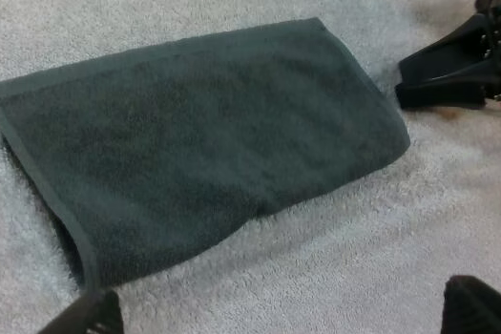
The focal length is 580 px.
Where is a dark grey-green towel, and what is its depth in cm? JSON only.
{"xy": [156, 148], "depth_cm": 39.5}
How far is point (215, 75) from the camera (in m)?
0.442
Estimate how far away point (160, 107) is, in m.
0.410
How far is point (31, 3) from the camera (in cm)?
40.3
